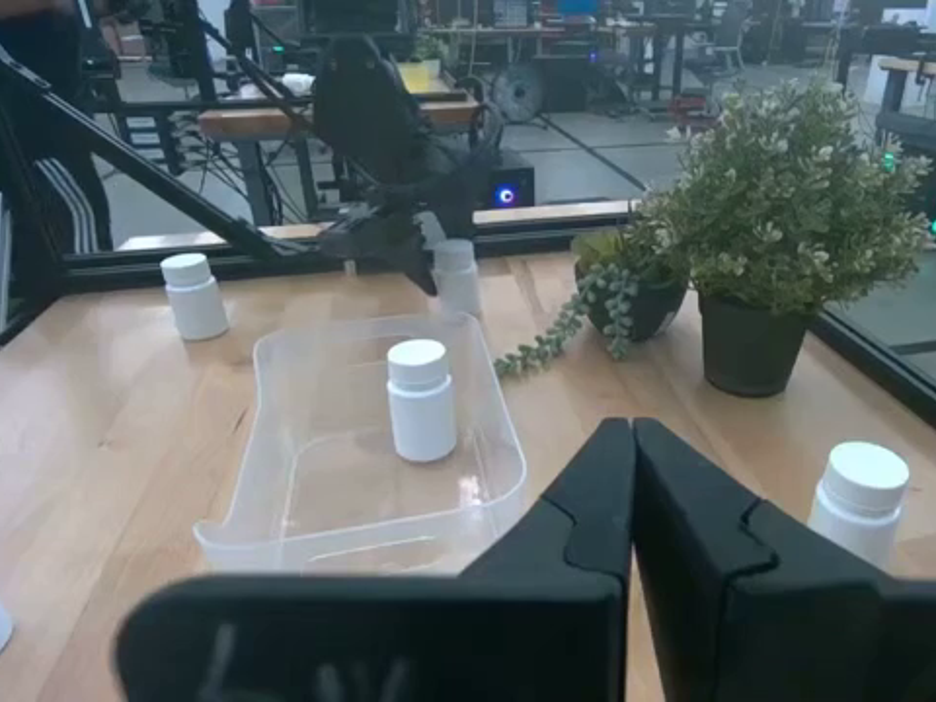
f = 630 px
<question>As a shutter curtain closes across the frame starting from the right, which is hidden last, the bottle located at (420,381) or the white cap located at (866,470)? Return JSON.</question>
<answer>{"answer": "the bottle"}</answer>
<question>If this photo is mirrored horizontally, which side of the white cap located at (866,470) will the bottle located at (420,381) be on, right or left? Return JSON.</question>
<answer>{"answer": "right"}</answer>
